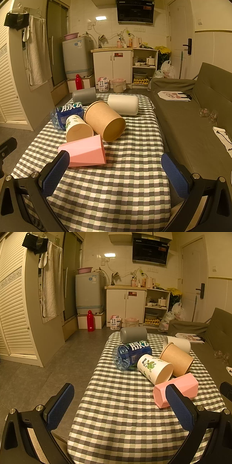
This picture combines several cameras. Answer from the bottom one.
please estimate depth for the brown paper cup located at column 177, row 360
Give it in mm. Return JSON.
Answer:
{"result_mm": 268}
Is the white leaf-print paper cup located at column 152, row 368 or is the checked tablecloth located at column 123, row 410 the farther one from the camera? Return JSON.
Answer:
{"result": "white leaf-print paper cup"}
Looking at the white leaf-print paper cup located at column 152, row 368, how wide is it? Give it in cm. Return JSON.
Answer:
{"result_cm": 5.9}
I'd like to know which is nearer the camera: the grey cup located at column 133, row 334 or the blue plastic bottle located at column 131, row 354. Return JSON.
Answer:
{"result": "blue plastic bottle"}
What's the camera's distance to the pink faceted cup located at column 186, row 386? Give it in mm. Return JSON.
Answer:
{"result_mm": 197}
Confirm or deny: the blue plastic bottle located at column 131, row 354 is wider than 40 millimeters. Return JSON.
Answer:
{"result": true}
